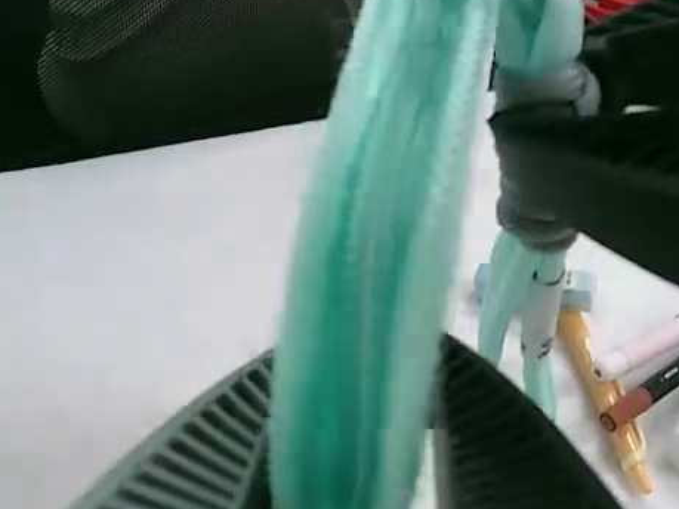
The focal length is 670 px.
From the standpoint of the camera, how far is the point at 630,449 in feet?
0.92

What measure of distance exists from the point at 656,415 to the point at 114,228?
1.003ft

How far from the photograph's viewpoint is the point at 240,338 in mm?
337

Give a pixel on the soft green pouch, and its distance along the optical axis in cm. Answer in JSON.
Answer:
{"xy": [383, 157], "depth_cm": 11.1}

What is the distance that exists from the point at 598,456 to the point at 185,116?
1.775 ft

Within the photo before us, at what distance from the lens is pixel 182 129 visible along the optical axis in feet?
2.30

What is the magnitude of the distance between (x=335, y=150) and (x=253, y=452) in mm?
49

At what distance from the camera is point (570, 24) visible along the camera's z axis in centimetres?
10.0

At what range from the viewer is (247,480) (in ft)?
0.31

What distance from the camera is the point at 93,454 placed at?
288mm

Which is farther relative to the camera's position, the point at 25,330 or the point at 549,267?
the point at 25,330

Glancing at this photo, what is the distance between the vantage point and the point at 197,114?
0.70 meters

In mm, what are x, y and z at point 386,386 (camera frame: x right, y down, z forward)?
(7, 20, 101)

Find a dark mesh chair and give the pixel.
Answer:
[178, 9]

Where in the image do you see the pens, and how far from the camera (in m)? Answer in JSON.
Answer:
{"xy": [670, 376], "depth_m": 0.301}

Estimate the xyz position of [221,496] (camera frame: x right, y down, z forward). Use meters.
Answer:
(-0.016, 0.032, 0.091)

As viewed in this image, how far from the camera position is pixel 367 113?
0.11m

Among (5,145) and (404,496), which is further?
(5,145)

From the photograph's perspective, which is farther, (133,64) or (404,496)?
(133,64)

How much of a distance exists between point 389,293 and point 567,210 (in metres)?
0.03
